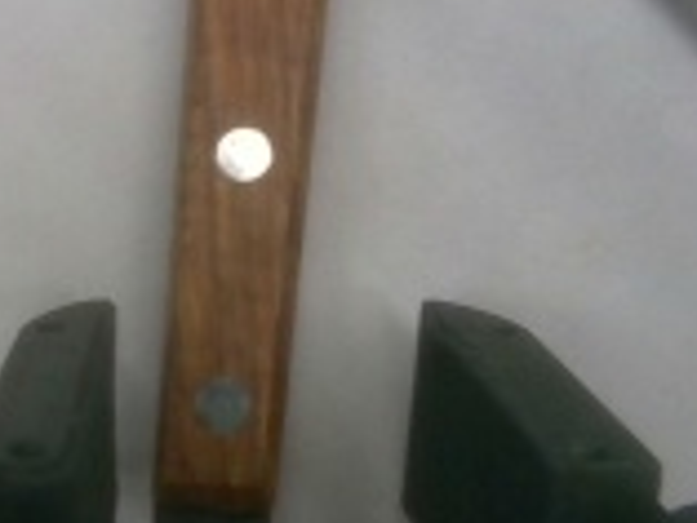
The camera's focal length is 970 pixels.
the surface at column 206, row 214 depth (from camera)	10cm
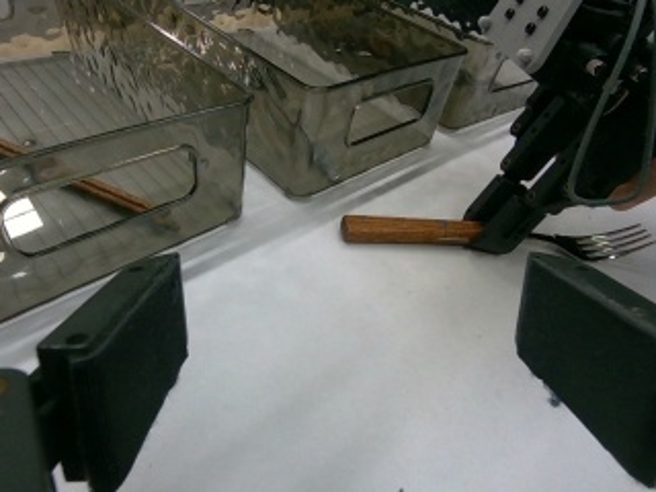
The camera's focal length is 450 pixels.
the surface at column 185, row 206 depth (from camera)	22cm
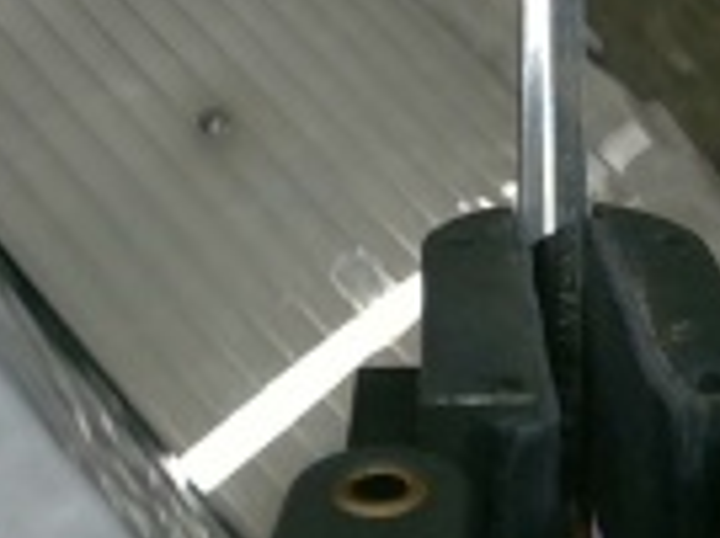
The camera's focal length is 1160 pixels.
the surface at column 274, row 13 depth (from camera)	31cm
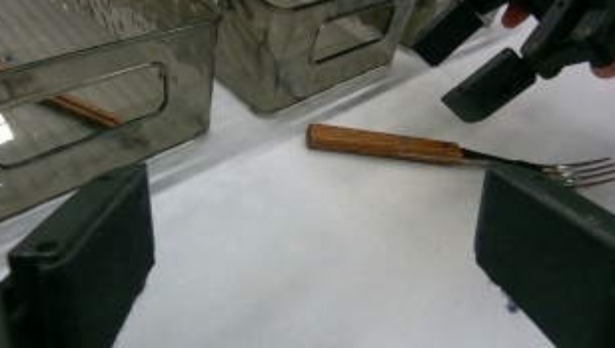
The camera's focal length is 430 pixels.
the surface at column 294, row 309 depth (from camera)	20cm
